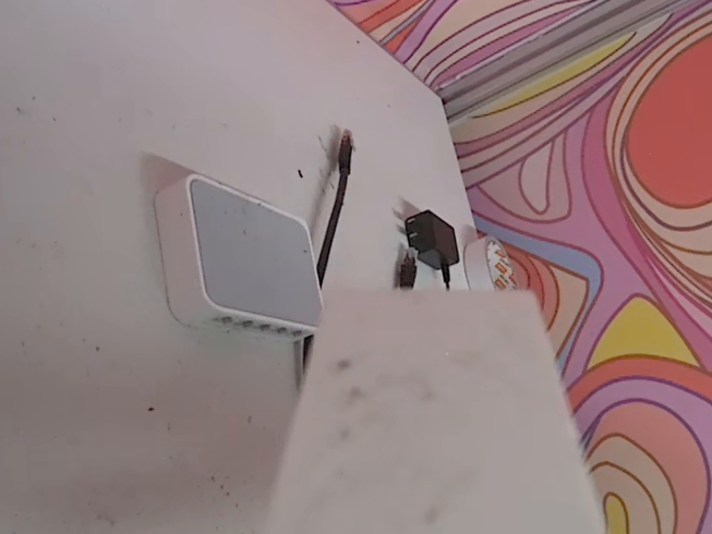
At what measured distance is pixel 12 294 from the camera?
11.75 inches

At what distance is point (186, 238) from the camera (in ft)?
1.217

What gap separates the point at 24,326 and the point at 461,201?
0.580 m

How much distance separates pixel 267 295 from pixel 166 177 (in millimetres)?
79

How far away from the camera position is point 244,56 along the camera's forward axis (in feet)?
1.690

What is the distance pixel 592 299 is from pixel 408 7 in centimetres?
35.1

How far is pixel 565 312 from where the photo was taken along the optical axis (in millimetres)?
812

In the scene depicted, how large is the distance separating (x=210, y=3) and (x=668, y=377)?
0.557 meters

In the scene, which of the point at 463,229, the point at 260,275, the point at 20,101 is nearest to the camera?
the point at 20,101

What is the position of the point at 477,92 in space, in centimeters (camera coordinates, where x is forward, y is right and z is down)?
(90.3, 15.3, -19.7)

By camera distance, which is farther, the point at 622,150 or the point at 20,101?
the point at 622,150

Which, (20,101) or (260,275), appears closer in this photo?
(20,101)

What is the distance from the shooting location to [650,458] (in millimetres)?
739

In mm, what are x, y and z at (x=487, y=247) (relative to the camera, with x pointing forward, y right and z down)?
(755, 140, -17)

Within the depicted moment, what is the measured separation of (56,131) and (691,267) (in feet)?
2.082

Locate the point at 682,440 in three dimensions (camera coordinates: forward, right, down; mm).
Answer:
(725, 342, 170)

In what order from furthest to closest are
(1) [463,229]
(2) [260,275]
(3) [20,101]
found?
(1) [463,229] → (2) [260,275] → (3) [20,101]

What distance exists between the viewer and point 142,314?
35.2 cm

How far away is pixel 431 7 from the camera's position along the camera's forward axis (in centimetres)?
77.2

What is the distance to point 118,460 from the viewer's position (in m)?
0.311

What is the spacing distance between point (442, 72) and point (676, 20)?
267mm

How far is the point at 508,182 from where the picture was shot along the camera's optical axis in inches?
34.47
